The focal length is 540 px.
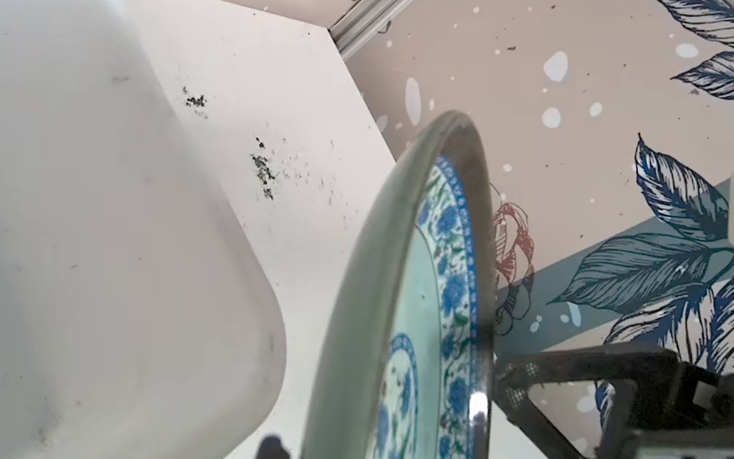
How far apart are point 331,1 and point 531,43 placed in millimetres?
285

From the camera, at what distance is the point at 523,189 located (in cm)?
74.9

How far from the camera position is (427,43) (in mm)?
790

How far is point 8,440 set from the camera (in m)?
0.271

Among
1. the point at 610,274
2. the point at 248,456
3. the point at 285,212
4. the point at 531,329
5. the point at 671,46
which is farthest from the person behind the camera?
the point at 531,329

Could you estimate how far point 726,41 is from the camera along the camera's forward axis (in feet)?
2.005

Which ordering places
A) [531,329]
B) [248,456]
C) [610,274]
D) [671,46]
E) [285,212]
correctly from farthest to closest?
[531,329], [610,274], [671,46], [285,212], [248,456]

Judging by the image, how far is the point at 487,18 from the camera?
29.12 inches

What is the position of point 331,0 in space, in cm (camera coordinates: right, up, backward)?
(-5.3, 31.6, -76.3)

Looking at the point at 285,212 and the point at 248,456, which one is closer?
the point at 248,456

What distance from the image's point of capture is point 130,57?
250mm

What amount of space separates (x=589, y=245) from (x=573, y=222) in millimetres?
32

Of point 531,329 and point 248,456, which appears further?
point 531,329

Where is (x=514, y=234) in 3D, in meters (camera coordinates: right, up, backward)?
(0.192, 0.000, -0.766)

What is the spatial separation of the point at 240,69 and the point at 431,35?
0.331 m

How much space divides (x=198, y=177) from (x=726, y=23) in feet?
2.018

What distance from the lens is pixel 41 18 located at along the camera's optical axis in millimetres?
269

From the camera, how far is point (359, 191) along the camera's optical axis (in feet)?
2.153

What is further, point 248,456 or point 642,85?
point 642,85

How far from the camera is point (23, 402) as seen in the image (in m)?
0.283

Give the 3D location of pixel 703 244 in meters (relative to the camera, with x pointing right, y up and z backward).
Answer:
(0.367, -0.008, -0.656)

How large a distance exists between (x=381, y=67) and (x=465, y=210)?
70.6cm

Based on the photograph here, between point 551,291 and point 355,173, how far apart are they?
29.7 centimetres
